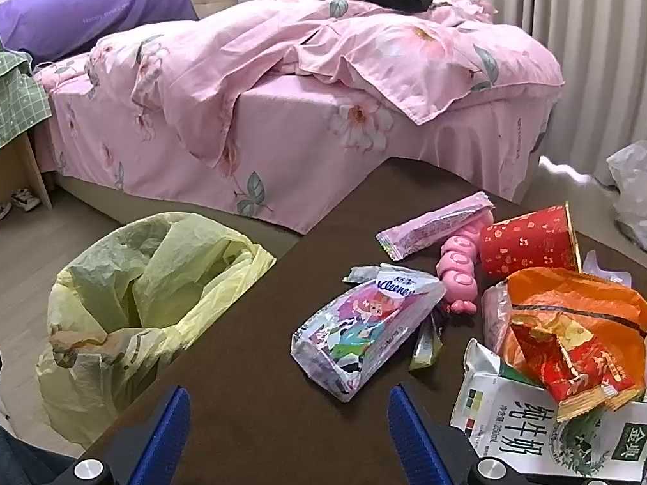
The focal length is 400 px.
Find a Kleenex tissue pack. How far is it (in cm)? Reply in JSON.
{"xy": [365, 330], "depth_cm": 25.6}
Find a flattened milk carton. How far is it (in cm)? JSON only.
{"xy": [556, 431], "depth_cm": 17.9}
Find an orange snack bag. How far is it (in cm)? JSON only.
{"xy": [575, 330], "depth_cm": 19.5}
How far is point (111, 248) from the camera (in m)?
0.417
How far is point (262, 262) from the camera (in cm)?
35.0
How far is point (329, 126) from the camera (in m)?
0.557
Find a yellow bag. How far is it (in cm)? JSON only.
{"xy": [134, 310], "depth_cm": 43.4}
